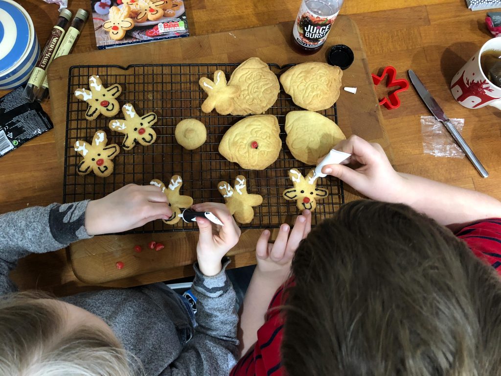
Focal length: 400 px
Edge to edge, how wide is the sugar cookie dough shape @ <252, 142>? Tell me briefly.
My estimate is 8.2 cm.
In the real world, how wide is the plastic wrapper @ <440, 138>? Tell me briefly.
Around 7.7 cm, I'd say.
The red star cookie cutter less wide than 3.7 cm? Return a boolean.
False
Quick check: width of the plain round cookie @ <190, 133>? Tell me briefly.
Just about 4.9 cm.
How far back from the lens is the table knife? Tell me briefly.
66.0 cm, roughly.
